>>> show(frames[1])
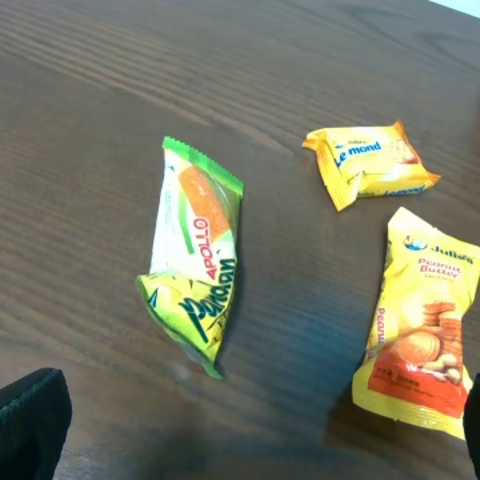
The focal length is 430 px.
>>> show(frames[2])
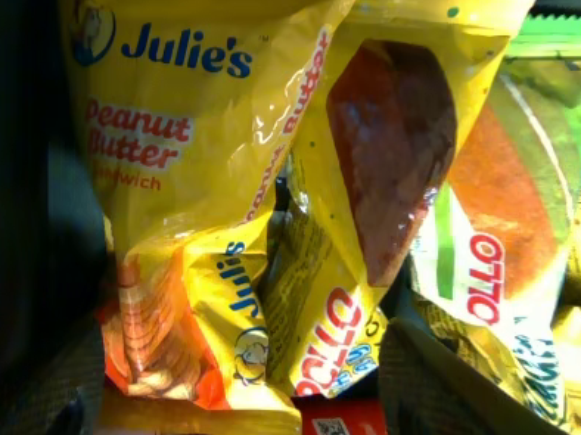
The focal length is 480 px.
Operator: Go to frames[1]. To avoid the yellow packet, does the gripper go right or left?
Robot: left
